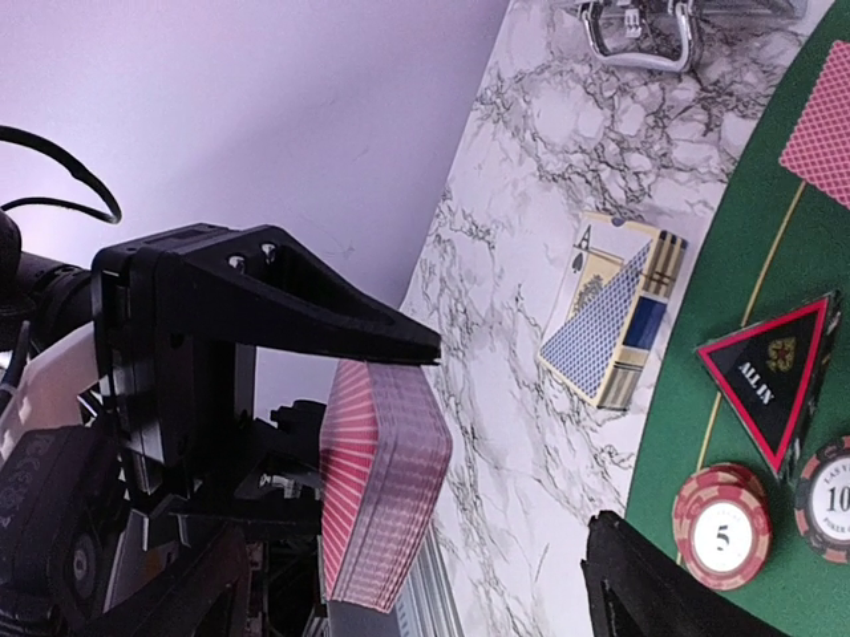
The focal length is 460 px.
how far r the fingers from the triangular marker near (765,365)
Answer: 13.4 centimeters
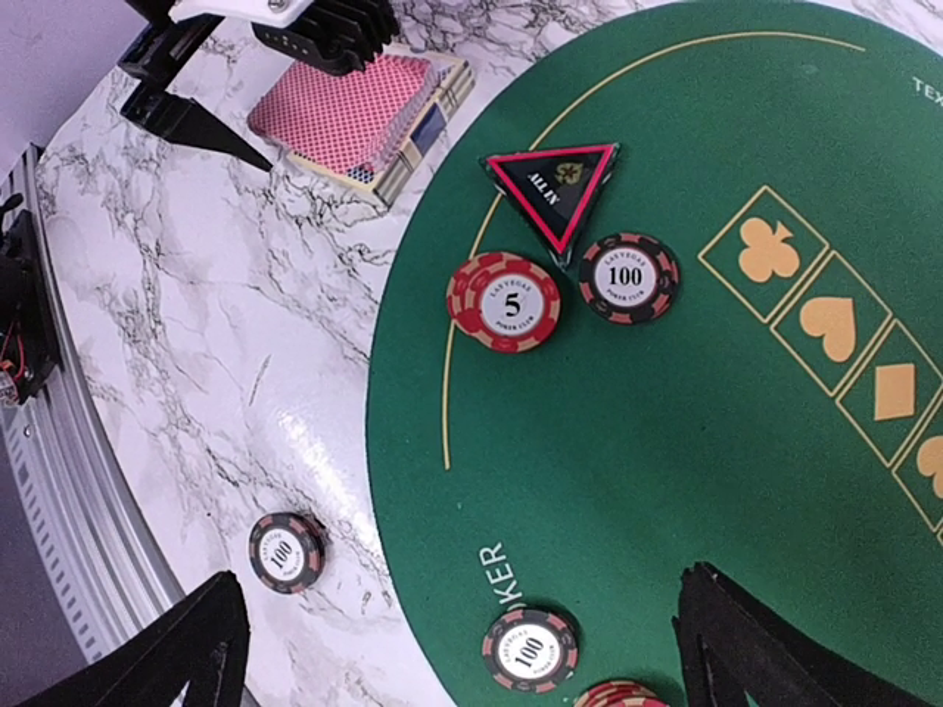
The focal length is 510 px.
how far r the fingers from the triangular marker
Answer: 18.4 centimeters
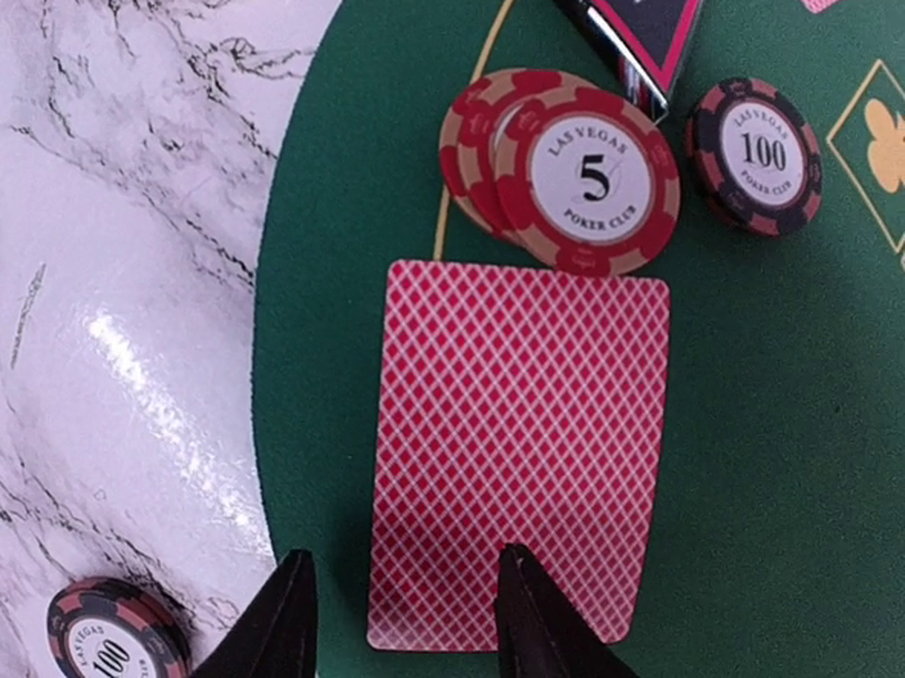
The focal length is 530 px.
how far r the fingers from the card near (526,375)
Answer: 4.7 centimeters
